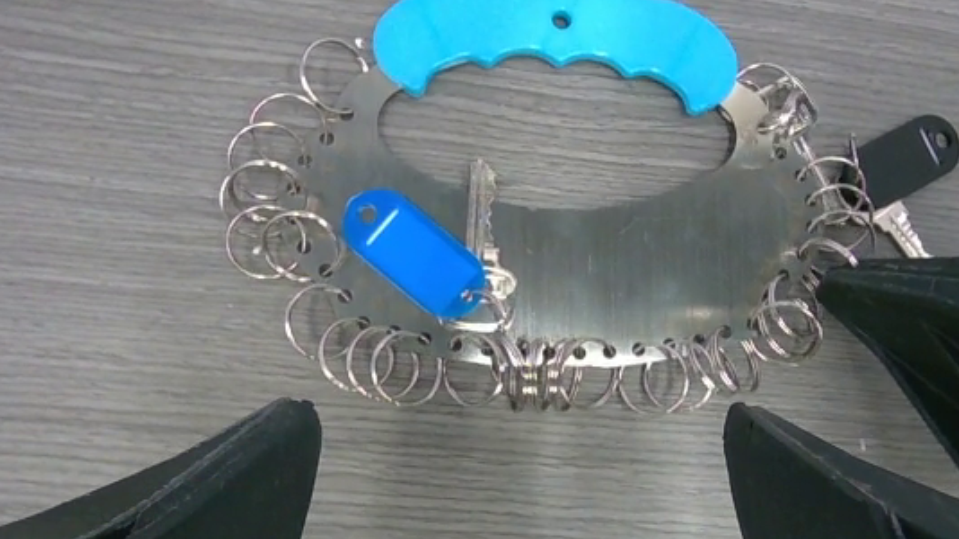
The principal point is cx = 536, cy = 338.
What is the position of the black tag in mm, measured from the camera along the axes x right, y down, z forward?
Answer: (128, -62, 238)
Report the vector from the camera to the light-blue grip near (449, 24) as three numbers in mm, with axes x right, y down, z forward.
Answer: (-27, -98, 219)
